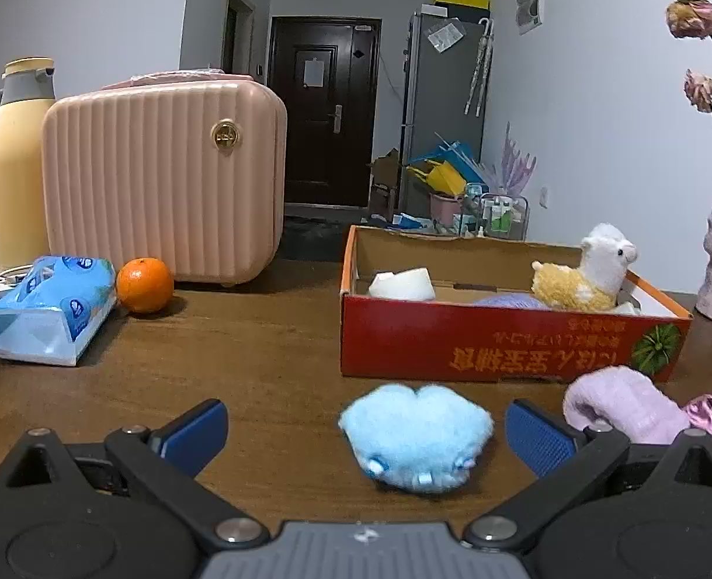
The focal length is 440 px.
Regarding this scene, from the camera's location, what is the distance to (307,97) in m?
4.369

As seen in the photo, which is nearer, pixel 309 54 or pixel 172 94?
pixel 172 94

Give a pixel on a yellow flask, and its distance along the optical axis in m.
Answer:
(17, 163), 0.431 m

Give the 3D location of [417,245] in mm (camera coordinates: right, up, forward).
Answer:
(74, 53, 528)

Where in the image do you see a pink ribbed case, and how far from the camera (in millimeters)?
(160, 180), 433 millimeters

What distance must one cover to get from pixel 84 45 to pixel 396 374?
3.058m

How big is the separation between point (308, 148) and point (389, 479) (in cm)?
468.8

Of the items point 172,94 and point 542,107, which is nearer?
point 172,94

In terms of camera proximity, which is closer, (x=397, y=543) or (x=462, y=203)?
(x=397, y=543)

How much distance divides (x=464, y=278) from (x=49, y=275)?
1.556 ft

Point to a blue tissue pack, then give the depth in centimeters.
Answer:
(49, 309), 29.2 centimeters

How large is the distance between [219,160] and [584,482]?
0.438 m

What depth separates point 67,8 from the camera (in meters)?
2.013

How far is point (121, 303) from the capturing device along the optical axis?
436 millimetres

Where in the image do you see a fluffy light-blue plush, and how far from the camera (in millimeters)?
(417, 443), 222 millimeters

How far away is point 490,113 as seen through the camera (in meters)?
2.621

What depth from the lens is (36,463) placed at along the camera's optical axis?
0.243ft

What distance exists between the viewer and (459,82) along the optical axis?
2.693 m

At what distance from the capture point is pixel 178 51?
2.214 metres

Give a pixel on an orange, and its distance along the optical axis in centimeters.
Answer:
(144,285), 39.9 centimeters

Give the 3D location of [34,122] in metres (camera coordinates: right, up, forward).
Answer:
(-0.430, 0.223, 0.433)

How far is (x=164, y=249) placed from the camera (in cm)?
46.1
